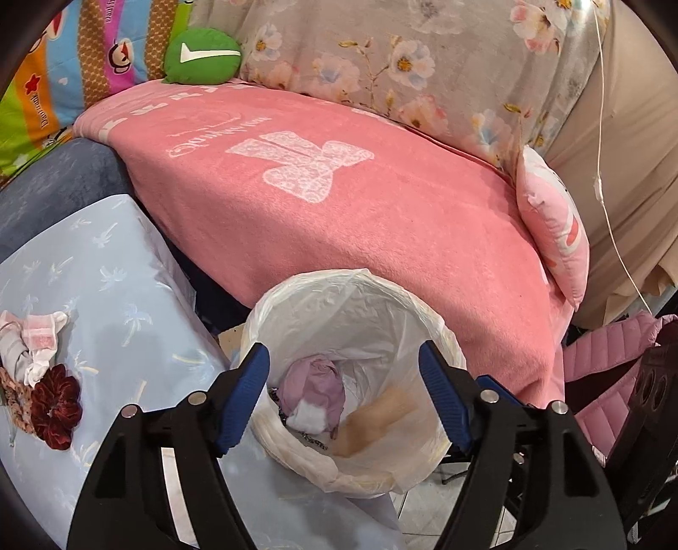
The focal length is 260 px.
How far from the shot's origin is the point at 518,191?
1.760 feet

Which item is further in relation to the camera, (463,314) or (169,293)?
(463,314)

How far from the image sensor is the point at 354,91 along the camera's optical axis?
2.437ft

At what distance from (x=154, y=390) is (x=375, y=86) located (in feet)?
3.13

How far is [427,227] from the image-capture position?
0.40m

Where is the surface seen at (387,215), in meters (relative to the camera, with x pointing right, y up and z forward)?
(0.065, 0.095, 0.387)

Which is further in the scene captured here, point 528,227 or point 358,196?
point 528,227

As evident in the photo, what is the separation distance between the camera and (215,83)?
2.441 ft

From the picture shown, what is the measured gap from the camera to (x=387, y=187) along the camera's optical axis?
17.35 inches

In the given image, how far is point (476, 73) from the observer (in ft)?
1.74

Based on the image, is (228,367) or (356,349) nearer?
(228,367)

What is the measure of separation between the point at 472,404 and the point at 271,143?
507 millimetres

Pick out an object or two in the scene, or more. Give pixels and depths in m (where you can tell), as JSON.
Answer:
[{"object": "white plastic bag", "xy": [432, 313], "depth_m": 0.312}, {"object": "crumpled purple wrapper", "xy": [315, 387], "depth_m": 0.397}, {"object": "green cushion", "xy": [201, 55]}, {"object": "pink blanket", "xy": [339, 220], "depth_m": 0.343}, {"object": "dark red scrunchie", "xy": [55, 406]}, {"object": "pink pillow", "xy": [555, 228], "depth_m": 0.438}]

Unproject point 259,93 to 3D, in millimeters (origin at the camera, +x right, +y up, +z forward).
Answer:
(-297, 639, 704)

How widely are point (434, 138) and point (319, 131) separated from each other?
44.6cm

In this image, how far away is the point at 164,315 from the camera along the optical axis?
22.7 cm

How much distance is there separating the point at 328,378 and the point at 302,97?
89.7 centimetres

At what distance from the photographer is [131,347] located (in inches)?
7.48
